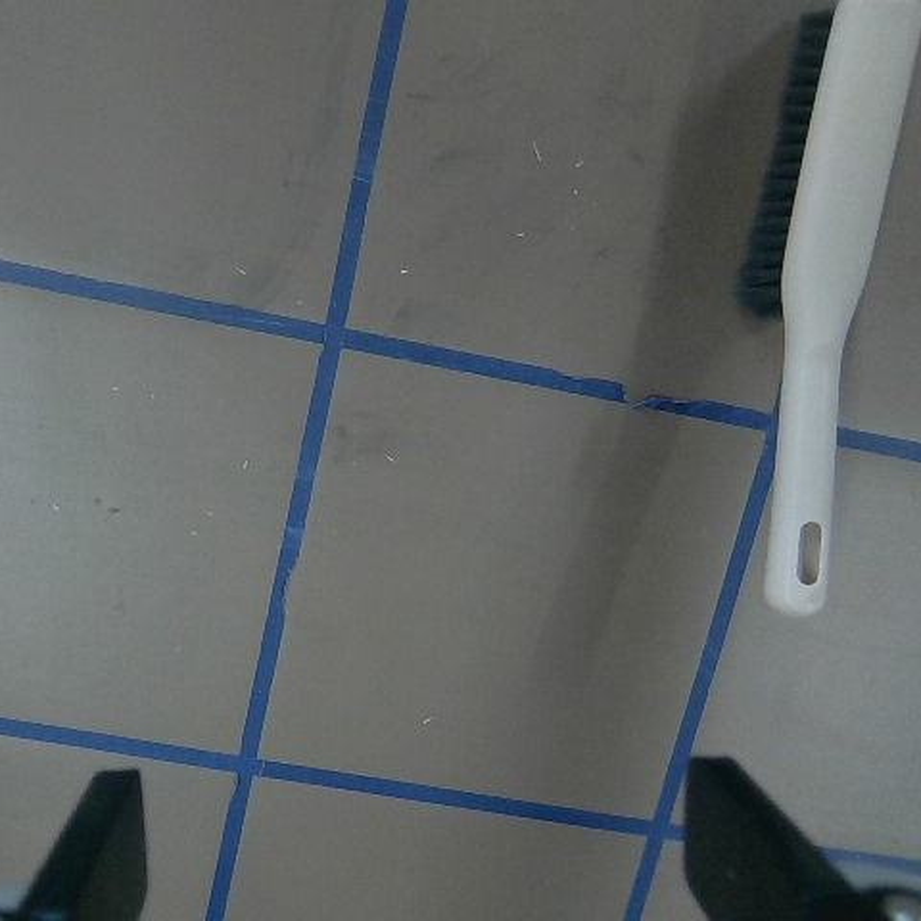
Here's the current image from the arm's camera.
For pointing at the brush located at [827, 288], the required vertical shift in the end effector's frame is up.
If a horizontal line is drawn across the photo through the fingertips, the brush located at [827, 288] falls above it.
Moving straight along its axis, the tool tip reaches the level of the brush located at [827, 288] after 25.2 cm.
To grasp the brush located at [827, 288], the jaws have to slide right.
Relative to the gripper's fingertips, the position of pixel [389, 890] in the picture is lower.
